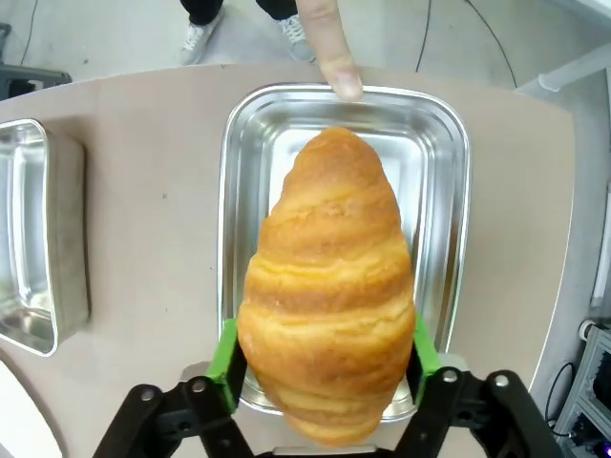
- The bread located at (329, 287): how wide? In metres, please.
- It measures about 0.060 metres.
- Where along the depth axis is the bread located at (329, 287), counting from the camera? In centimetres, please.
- About 10.4 centimetres.
